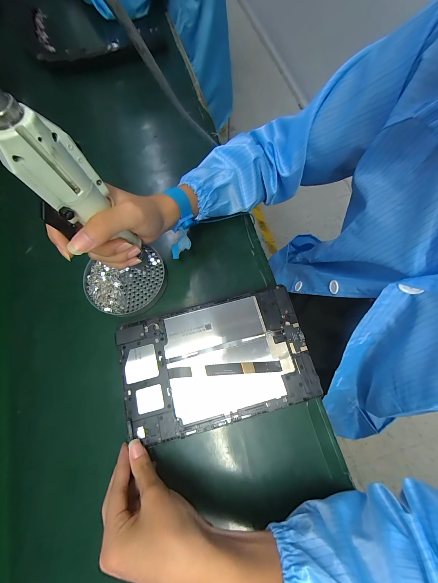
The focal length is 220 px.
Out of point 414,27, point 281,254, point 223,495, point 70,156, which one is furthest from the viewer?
point 281,254

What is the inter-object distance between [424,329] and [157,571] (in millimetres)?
306

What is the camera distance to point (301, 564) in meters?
0.18

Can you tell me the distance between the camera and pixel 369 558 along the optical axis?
0.629 ft

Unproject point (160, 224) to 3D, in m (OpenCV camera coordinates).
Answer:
(-0.064, -0.073, 0.244)

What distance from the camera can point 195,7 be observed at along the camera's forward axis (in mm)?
679

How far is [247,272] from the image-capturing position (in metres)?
0.34

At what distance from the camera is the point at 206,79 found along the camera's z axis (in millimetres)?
860

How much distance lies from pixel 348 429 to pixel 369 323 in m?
0.33

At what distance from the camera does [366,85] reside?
0.723 ft

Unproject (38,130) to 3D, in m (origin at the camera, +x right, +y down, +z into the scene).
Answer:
(-0.106, -0.095, 0.131)

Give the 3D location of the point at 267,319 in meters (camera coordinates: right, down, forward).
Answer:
(0.066, 0.037, 0.301)

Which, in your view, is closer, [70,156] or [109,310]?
[70,156]

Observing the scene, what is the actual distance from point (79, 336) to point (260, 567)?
322 millimetres

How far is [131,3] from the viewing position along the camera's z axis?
0.52 m

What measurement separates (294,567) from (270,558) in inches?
0.76

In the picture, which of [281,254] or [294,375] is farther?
[281,254]

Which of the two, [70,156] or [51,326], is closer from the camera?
[70,156]

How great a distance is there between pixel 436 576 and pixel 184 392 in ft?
0.86

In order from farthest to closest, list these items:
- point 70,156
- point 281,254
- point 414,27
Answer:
1. point 281,254
2. point 414,27
3. point 70,156

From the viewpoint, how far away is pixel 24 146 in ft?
0.43

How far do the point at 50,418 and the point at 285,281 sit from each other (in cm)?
46.4

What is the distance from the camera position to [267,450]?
275 millimetres
